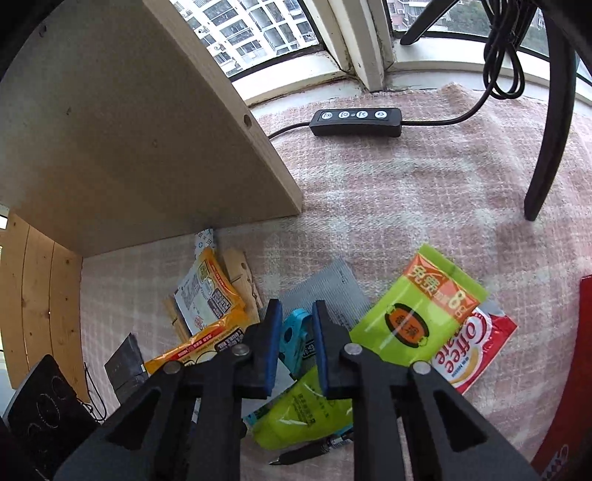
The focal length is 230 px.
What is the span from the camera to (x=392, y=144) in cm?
13.7

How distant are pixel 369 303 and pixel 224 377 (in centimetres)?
8.9

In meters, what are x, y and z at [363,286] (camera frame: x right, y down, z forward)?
(0.039, 0.023, 0.127)

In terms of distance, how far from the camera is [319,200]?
0.150m

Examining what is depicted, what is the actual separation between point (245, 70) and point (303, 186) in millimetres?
159

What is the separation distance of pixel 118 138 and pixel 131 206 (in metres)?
0.082

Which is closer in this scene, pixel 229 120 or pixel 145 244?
pixel 229 120

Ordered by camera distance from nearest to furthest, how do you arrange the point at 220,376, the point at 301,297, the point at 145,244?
the point at 220,376, the point at 301,297, the point at 145,244

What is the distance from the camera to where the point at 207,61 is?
6.4cm

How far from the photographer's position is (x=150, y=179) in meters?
0.122

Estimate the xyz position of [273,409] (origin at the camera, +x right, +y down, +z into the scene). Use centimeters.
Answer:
(-1.4, 9.8, 11.1)

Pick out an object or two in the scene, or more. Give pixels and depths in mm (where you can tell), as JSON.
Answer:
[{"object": "grey pouch", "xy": [326, 289], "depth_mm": 133}, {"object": "cable remote", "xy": [355, 118]}, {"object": "green packet", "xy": [418, 315], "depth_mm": 96}, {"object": "red box", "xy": [570, 389]}, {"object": "wooden board", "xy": [111, 141]}, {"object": "pen", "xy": [315, 451]}]

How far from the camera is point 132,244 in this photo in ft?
0.770

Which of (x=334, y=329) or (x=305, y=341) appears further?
(x=305, y=341)

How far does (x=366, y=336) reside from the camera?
10.4cm

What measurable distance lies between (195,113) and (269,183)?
5.8cm

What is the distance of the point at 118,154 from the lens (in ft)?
0.323

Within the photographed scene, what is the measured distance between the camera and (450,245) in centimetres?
11.0
